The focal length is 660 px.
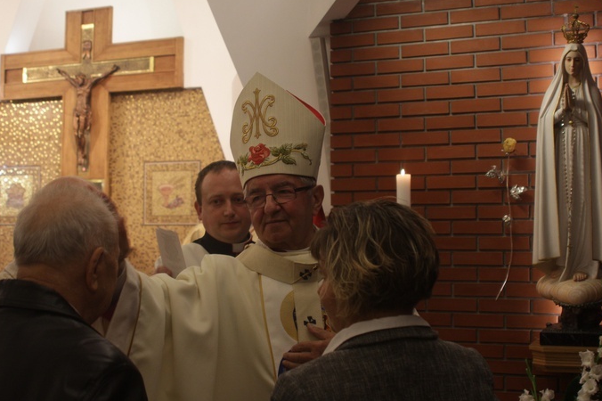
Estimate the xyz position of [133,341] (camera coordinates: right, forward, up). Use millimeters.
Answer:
(-455, 1772, -383)

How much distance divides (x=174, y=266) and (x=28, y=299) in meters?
1.01

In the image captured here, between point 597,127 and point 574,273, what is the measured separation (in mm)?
840

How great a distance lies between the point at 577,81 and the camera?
3.86 meters

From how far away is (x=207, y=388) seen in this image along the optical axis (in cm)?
186

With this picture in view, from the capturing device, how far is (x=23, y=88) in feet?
27.2

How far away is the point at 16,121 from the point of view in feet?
27.4

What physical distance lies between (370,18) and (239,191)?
219 cm

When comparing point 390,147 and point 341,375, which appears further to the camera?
point 390,147

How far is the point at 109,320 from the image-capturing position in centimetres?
179

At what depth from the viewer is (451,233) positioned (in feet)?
14.0

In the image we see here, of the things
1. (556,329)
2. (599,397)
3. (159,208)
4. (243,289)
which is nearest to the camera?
(243,289)

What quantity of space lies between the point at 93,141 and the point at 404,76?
4.89m

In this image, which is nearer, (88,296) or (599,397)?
(88,296)

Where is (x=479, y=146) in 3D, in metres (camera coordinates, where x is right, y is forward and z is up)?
(1.15, 4.25, 0.35)

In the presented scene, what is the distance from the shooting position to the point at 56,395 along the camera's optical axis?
3.50 ft

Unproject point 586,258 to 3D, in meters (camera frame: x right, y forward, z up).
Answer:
(1.62, 3.76, -0.33)

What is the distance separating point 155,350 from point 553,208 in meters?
2.74

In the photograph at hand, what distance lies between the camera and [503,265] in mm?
4188

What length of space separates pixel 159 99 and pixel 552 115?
205 inches

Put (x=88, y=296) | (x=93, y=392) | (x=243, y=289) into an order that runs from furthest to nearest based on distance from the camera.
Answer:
(x=243, y=289)
(x=88, y=296)
(x=93, y=392)

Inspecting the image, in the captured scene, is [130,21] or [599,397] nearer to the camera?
[599,397]

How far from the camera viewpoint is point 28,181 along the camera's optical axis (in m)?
8.37
